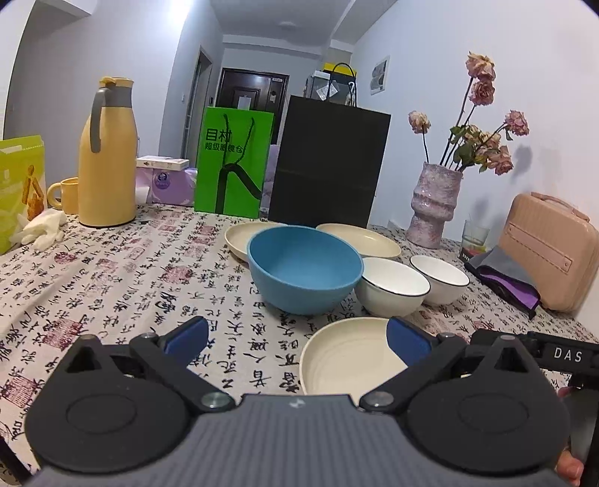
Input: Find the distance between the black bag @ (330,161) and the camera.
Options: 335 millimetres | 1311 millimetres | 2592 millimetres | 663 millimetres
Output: 663 millimetres
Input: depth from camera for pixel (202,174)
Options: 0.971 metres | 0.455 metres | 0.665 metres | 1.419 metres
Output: 0.665 metres
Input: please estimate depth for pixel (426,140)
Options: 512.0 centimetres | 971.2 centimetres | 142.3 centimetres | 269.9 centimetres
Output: 142.3 centimetres
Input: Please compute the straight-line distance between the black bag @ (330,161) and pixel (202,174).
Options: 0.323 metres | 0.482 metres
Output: 0.323 metres
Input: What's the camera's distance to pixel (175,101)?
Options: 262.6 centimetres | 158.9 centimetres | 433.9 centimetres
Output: 262.6 centimetres
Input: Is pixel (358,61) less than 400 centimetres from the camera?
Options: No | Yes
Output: Yes
